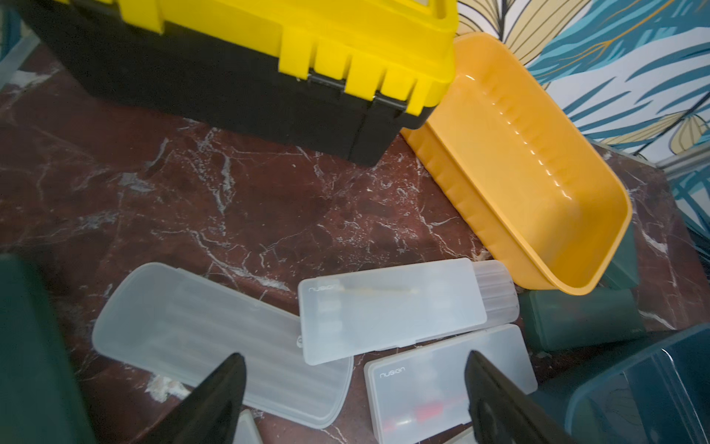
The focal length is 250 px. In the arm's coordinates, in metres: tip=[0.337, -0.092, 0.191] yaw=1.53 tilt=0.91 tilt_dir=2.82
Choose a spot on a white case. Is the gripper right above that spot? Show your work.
White case: pixel (418, 396)
Spot straight below the gripper: (303, 344)
Error right in the image ≈ 0.119 m
Error up in the image ≈ -0.047 m
Image right, in the arm's axes = (cos(yaw), sin(yaw)) = (cos(1.53), sin(1.53)) = (0.041, 0.999)
Image up, in the arm's axes = (-sin(yaw), cos(yaw)) = (-0.999, 0.041)
Move = error right · image right + error up · image up = 0.119 · (0.041, 0.999) + (-0.047) · (-0.999, 0.041) = (0.052, 0.117) m
Target = tip + move = (0.337, -0.092) + (0.052, 0.117) = (0.389, 0.025) m
Length of the move = √(0.052² + 0.117²) = 0.128 m
Lined up (within 0.02 m)? 0.128 ≥ 0.02, so no
